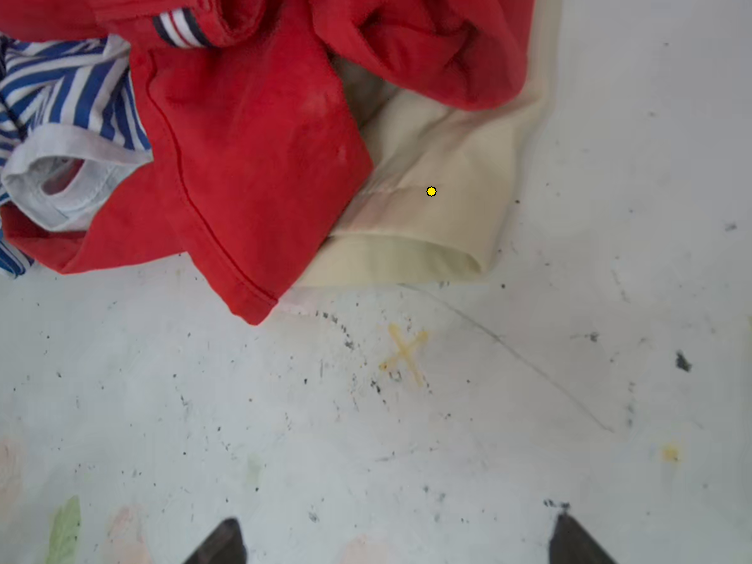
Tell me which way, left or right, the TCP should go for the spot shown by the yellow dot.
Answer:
Right.
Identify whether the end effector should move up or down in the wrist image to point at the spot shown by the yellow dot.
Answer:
Up.
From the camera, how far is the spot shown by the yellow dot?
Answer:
14.8 cm.
